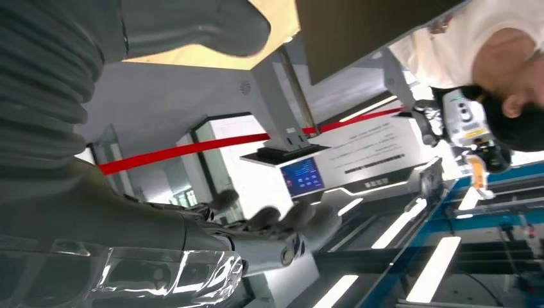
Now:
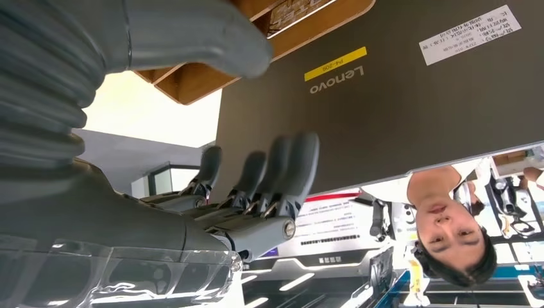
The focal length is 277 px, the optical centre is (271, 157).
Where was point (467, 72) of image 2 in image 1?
out of view
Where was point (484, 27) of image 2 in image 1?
out of view
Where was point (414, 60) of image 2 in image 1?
out of view
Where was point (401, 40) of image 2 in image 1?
out of view
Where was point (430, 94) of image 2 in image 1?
out of view
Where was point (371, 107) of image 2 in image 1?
out of view
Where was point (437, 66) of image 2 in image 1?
out of view
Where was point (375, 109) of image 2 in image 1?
out of view
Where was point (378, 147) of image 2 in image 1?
out of view
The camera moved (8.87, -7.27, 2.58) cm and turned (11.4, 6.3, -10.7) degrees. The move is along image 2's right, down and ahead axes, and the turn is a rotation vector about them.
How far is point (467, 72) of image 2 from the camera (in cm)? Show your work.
Same point in image 1: out of view, so can't triangulate
Depth: about 19.9 cm
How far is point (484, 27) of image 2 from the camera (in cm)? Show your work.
Same point in image 1: out of view, so can't triangulate
Depth: about 20.4 cm
